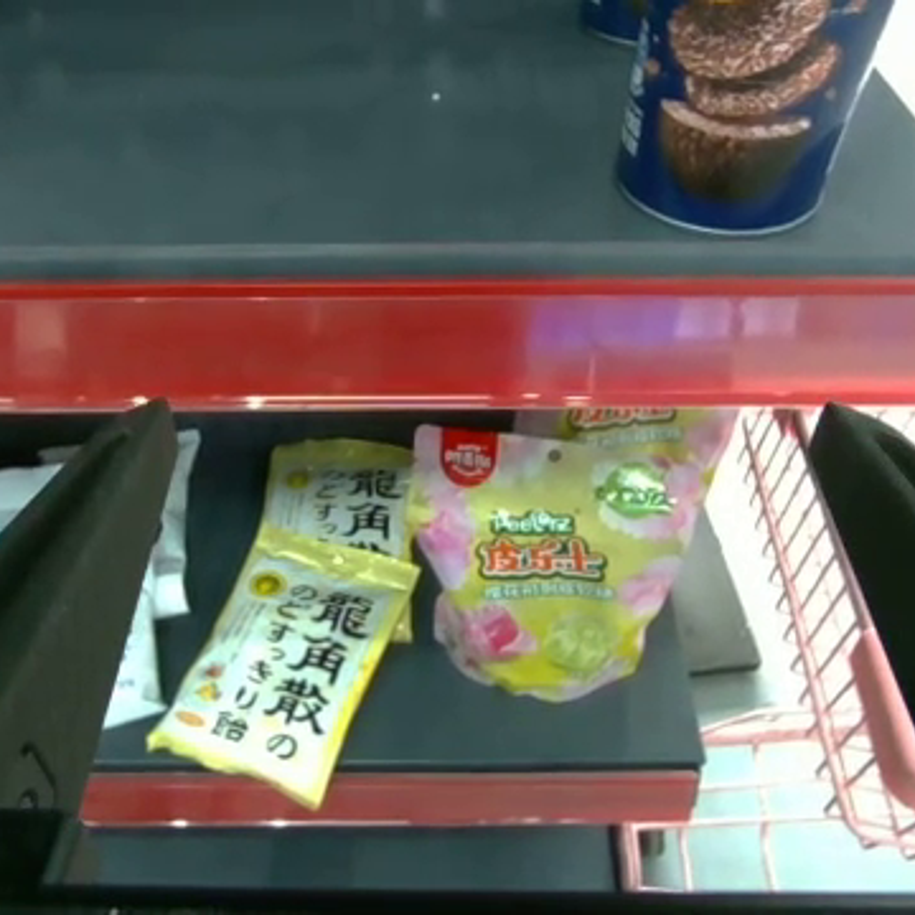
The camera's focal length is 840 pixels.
How far is it from the navy can at (753, 64) over to the yellow sweet bag at (268, 697) in metres? Just the number. -> 0.495
The yellow sweet bag at (268, 697) and the navy can at (753, 64): which one is nearer to the camera? -> navy can
Check the length of the yellow sweet bag at (268, 697). In metres, please. Just the number. -> 0.181
